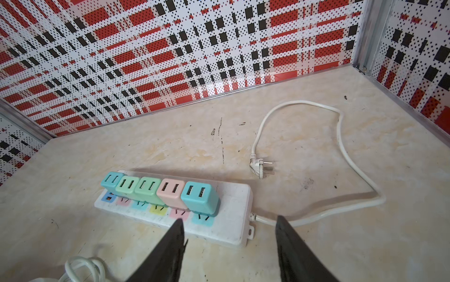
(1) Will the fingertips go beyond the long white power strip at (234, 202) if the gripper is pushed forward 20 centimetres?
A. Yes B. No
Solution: A
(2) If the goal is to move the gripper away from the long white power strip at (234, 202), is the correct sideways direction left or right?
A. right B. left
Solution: B
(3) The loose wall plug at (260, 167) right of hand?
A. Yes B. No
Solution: A
